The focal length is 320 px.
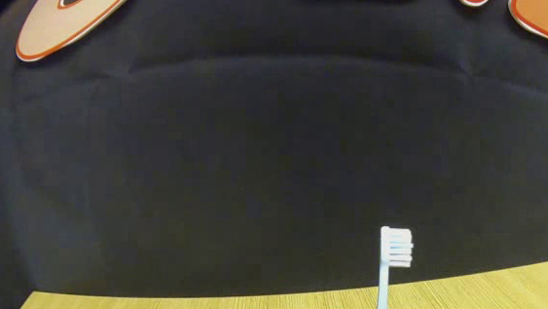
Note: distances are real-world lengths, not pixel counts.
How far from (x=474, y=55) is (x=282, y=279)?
37.8 centimetres

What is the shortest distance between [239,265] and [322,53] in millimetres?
284

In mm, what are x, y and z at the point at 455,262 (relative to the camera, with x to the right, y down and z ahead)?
(254, 170, 361)

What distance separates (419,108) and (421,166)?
0.244ft

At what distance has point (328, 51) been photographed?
280mm

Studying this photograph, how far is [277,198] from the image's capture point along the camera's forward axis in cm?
33.1

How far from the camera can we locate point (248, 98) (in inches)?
11.73

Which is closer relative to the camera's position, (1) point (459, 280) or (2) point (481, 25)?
(2) point (481, 25)

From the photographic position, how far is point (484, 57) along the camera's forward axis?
26.5 centimetres

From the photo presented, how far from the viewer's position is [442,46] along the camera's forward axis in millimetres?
268

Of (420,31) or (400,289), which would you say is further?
(400,289)

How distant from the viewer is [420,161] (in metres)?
0.31

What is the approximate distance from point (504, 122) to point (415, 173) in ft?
0.43

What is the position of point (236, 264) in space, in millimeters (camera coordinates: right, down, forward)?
(-53, 147, 363)

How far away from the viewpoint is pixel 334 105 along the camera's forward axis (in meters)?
0.30

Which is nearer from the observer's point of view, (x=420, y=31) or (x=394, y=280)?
(x=420, y=31)

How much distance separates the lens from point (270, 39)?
0.916 feet

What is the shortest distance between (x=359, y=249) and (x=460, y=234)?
0.470 feet

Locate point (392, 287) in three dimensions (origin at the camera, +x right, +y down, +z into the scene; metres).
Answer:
(0.160, 0.209, 0.373)

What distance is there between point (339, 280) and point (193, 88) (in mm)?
317

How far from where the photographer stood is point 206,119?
304 mm
